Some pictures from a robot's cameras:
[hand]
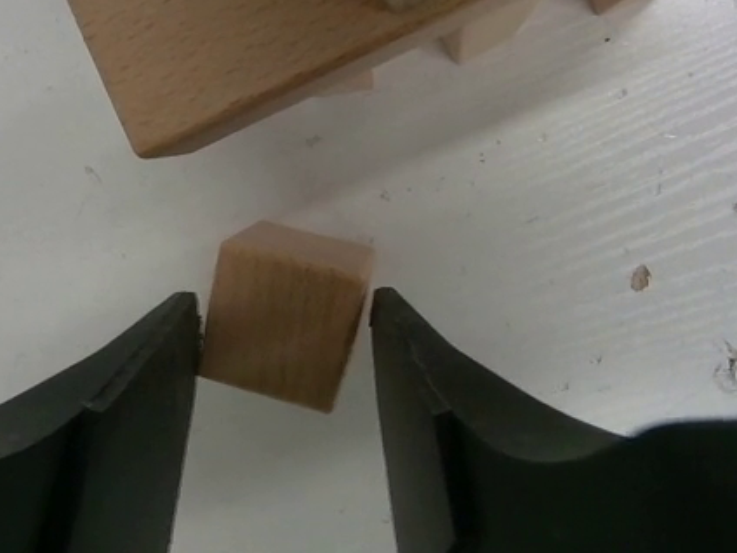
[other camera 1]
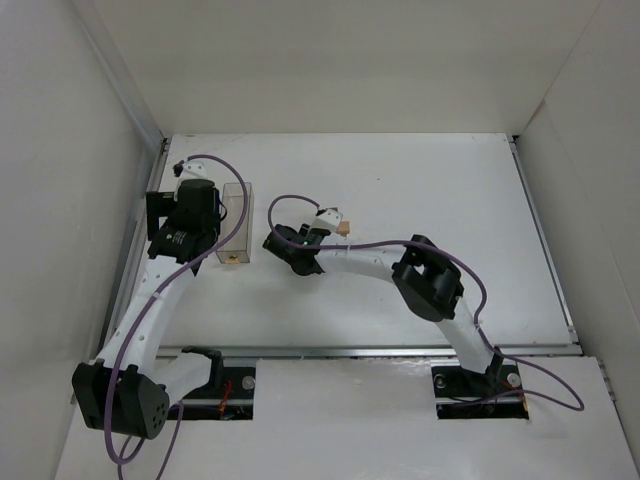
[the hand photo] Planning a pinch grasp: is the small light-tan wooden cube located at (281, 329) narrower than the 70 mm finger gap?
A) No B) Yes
B)
